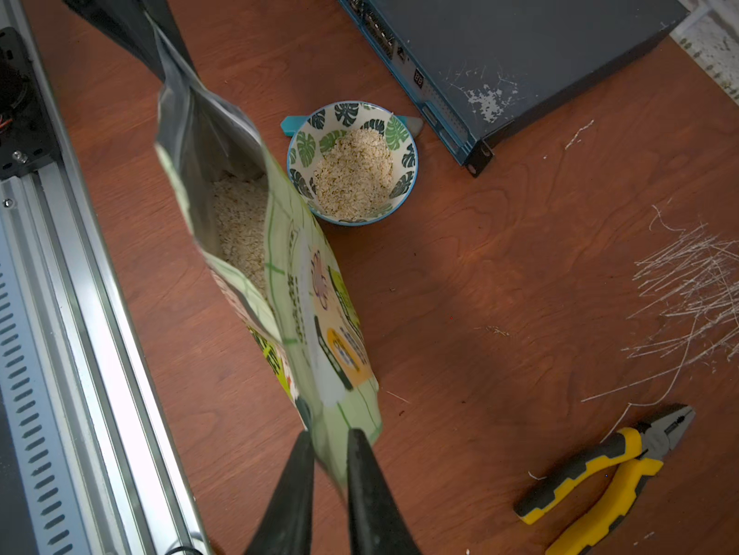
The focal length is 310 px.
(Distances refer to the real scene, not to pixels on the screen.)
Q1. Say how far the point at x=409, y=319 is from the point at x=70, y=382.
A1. 0.338 m.

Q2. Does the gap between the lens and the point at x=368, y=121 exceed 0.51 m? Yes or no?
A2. No.

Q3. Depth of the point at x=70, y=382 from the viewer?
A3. 0.272 m.

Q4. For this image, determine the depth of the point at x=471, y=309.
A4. 0.329 m.

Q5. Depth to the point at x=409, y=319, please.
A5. 0.320 m.

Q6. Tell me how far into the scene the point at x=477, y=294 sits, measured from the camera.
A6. 0.333 m.

